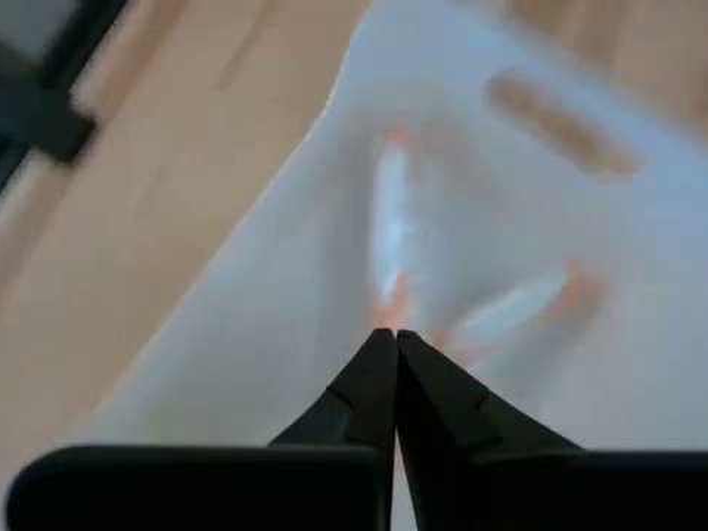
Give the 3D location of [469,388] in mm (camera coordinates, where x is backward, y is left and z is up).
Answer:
(-76, -18, -19)

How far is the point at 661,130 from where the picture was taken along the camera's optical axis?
23.4cm

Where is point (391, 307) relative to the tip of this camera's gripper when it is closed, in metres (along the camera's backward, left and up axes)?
(-0.085, -0.005, 0.002)

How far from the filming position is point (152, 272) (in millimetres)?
195

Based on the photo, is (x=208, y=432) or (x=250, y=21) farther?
(x=250, y=21)

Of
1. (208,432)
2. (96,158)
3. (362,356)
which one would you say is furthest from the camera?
(96,158)

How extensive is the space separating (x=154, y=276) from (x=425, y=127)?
0.441ft

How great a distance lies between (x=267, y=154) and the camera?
209 mm

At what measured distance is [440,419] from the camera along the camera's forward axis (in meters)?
0.068

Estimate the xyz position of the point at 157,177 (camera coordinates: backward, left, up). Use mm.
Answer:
(-204, 84, 37)

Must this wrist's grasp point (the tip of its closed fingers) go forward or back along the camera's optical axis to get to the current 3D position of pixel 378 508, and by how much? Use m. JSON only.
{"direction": "back", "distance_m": 0.072}

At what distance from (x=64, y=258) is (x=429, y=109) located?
17.0cm

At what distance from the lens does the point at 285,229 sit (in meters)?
0.199

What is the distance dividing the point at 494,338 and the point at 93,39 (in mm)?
221

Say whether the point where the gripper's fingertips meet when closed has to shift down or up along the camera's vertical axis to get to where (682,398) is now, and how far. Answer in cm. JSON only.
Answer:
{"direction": "down", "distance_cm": 3.8}

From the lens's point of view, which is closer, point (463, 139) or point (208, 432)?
point (208, 432)

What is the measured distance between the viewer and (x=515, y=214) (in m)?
0.215

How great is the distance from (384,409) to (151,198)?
168mm

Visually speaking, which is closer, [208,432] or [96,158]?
[208,432]

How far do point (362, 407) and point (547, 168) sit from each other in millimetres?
190

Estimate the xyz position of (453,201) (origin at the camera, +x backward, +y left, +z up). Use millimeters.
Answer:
(-211, -44, 28)

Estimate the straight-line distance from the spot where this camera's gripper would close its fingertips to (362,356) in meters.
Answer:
0.021

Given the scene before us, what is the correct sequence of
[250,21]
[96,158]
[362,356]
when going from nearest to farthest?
[362,356] < [96,158] < [250,21]

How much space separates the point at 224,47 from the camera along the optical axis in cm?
22.1

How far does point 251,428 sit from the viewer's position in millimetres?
183

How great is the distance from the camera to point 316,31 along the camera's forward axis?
0.227 meters

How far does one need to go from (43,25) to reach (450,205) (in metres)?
0.200
